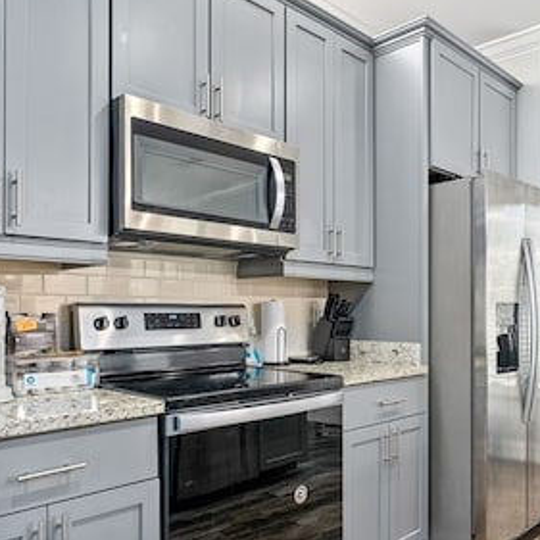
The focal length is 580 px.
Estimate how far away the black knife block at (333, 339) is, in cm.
294.2
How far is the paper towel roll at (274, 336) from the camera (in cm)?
276.2
